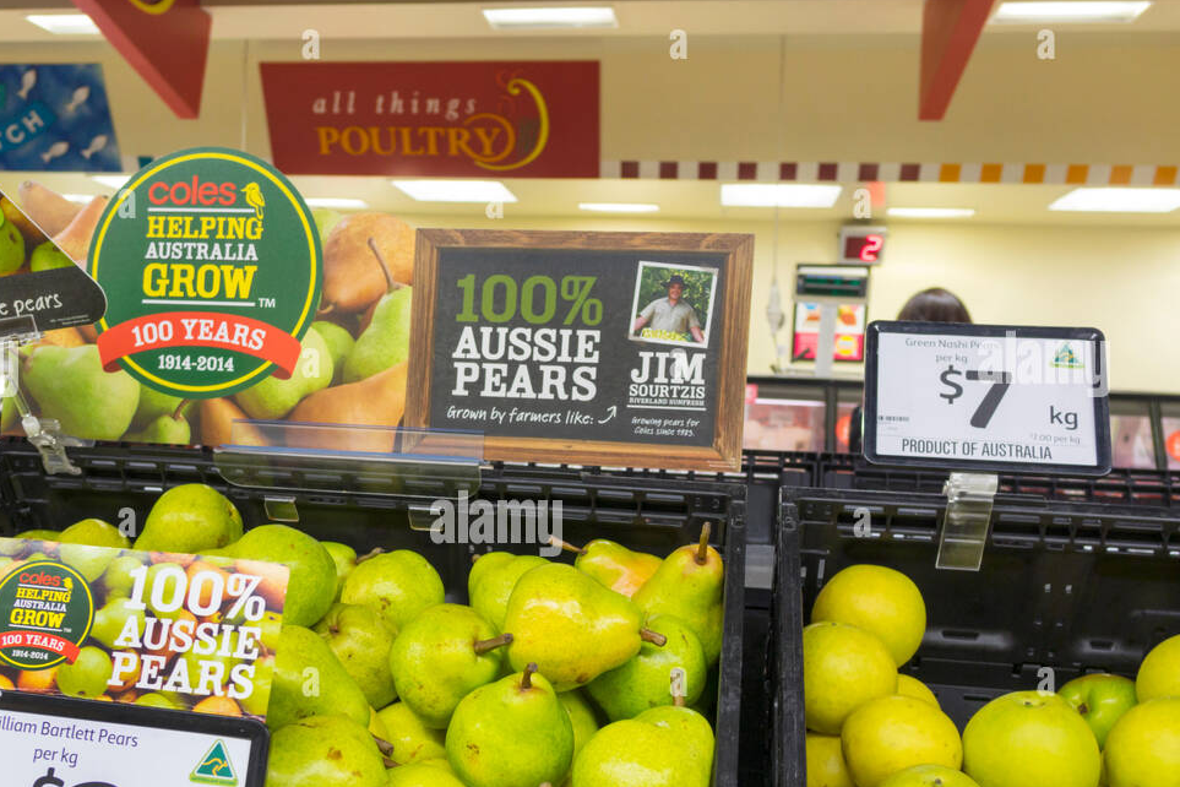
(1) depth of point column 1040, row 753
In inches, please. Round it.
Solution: Close to 27 in.
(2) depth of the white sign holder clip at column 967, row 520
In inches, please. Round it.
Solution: Close to 32 in.
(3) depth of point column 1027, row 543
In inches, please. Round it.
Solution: Close to 32 in.
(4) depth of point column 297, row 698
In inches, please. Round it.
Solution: Close to 27 in.
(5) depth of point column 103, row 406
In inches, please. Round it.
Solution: Close to 34 in.
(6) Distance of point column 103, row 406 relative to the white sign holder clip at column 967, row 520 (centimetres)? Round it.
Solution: Around 52 cm, point to point.
